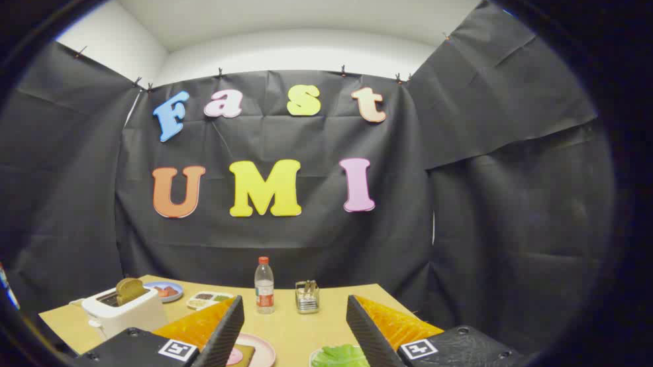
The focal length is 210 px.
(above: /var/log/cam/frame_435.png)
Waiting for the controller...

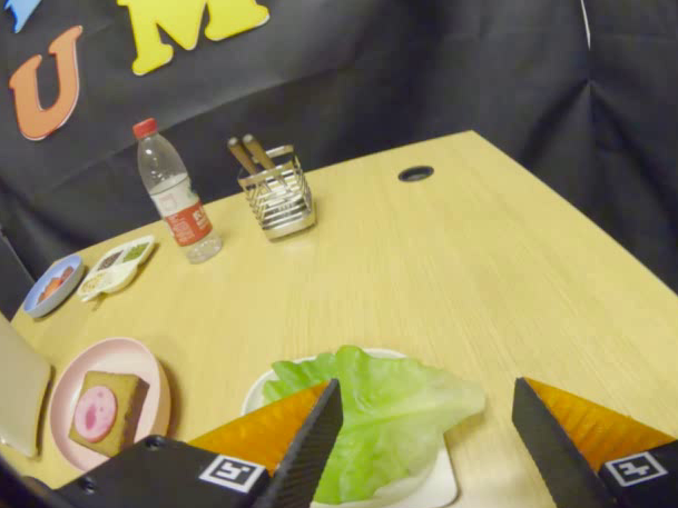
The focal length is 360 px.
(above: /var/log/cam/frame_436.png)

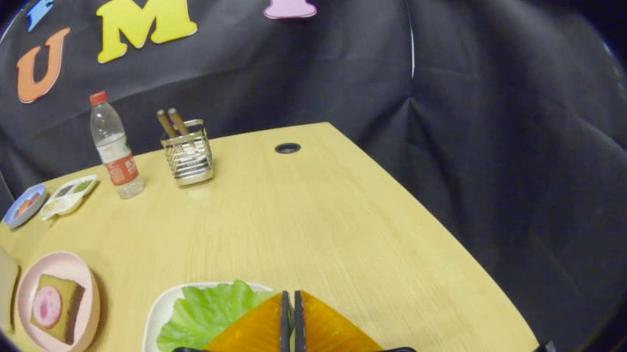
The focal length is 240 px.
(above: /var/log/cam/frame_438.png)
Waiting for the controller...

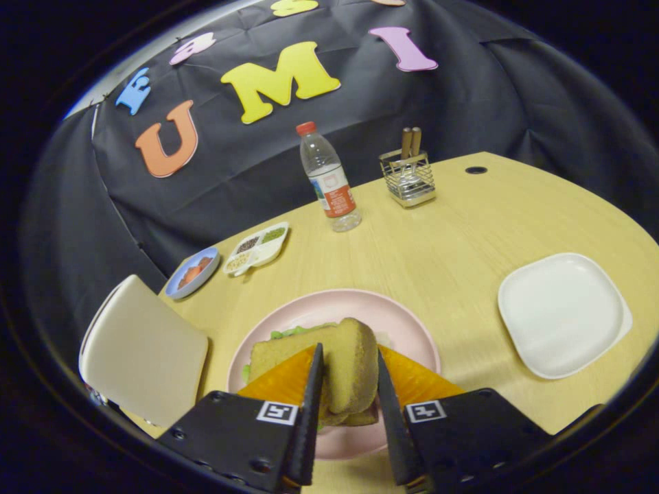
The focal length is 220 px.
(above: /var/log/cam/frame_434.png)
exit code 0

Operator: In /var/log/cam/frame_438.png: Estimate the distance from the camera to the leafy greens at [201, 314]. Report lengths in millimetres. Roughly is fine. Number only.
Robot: 154
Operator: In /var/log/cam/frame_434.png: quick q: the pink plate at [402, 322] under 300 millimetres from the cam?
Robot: Yes.
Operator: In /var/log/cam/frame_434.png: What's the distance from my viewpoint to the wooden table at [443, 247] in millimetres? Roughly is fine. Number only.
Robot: 277
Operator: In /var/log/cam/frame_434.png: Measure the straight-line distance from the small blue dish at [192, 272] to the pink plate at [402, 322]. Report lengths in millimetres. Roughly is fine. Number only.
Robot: 552
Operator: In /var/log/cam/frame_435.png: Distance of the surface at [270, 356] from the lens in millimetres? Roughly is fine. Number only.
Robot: 305
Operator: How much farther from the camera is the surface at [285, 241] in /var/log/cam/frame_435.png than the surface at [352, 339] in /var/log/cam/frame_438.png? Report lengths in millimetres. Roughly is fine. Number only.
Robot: 919
